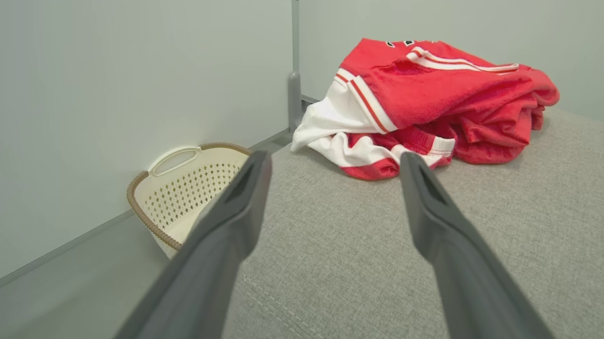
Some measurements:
Prompt: How far is the spot at pixel (500, 221) away from the spot at pixel (363, 187)?
A: 7 centimetres
B: 34 centimetres
C: 20 centimetres
D: 12 centimetres
Response: D: 12 centimetres

Prompt: How far is the spot at pixel (361, 317) away from the spot at pixel (34, 227)?
A: 57 centimetres
B: 38 centimetres
C: 25 centimetres
Response: A: 57 centimetres

Prompt: How far is the spot at pixel (285, 293) away from the spot at pixel (337, 303)? A rough figure will do.
Response: 4 centimetres

Prompt: What's the z-distance of the spot at pixel (34, 227) from the camera?
A: 36 centimetres
B: 54 centimetres
Response: B: 54 centimetres

Prompt: Which is farther from the spot the photo was taken from, the spot at pixel (337, 303) or the spot at pixel (585, 47)?
A: the spot at pixel (585, 47)
B: the spot at pixel (337, 303)
Response: A: the spot at pixel (585, 47)

